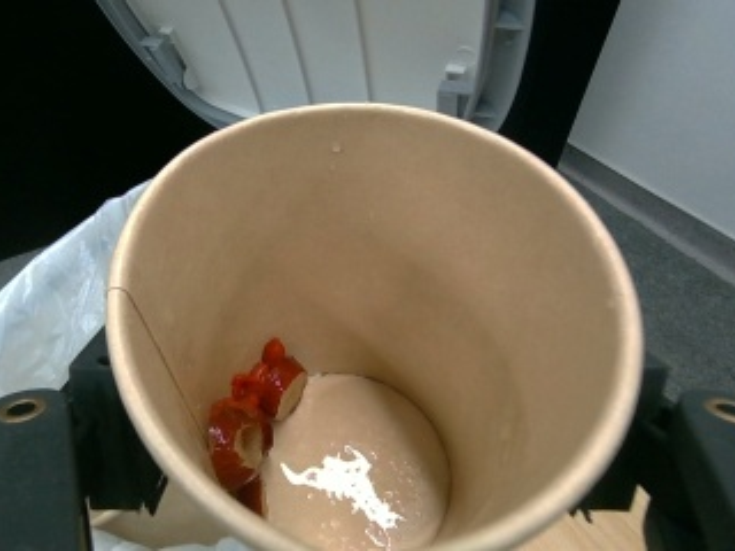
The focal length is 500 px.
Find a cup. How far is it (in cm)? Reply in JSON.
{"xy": [455, 265], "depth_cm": 11.0}
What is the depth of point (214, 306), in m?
0.107
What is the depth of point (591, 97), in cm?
151.3
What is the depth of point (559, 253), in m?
0.083
